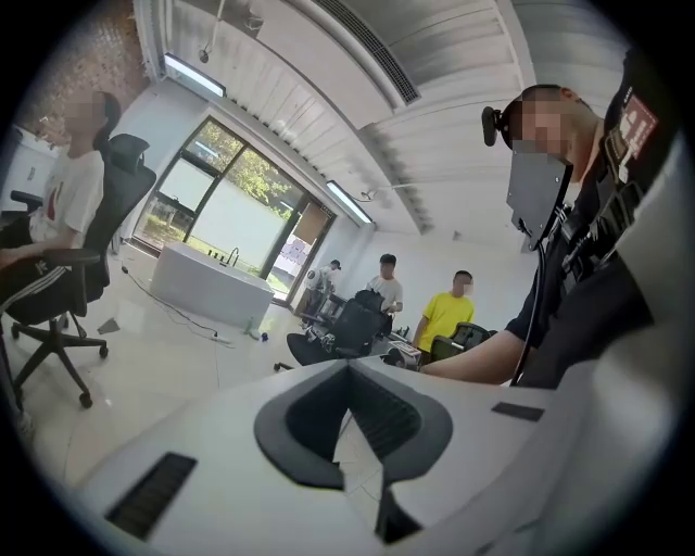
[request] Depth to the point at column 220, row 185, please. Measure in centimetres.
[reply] I'd say 357.5 cm.
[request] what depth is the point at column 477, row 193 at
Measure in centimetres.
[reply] Its depth is about 274.8 cm.
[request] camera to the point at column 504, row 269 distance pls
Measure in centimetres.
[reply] It's roughly 336.3 cm from the lens.
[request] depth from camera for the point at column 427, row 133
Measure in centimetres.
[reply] Depth: 212.9 cm.
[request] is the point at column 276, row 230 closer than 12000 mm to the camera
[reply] Yes.
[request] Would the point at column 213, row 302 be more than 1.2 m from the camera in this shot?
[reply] Yes.
